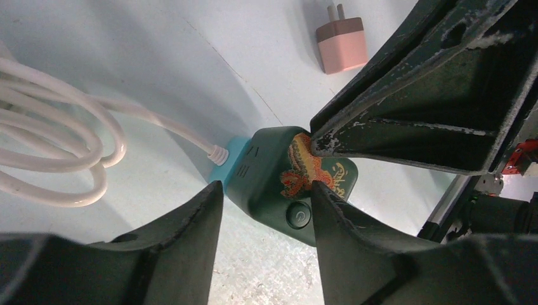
(1) Would the plug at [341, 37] lead if the green cube socket and the plug got reeled in toward the camera together?
Solution: No
(2) If the camera may only move in a straight line, which of the plug or the green cube socket is the longer trip to bump?
Solution: The plug
